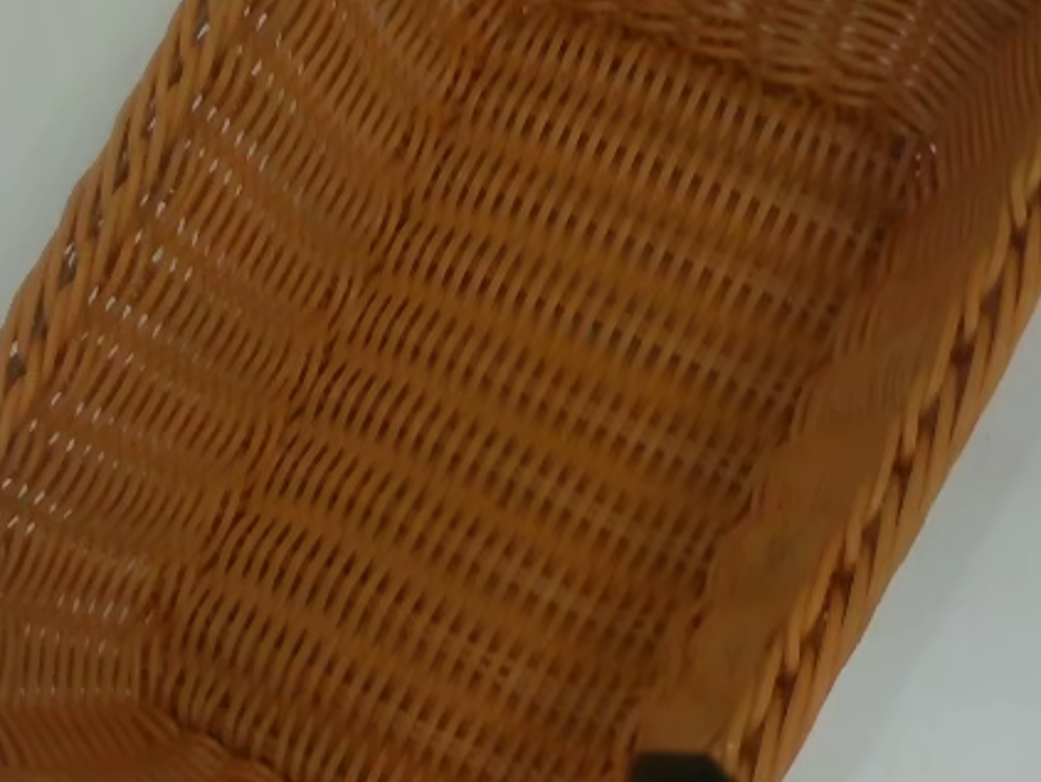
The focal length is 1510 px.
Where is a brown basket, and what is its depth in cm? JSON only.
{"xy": [489, 376], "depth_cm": 40.6}
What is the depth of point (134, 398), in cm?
38.0
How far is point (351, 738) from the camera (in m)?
0.391
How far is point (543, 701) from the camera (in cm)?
38.3
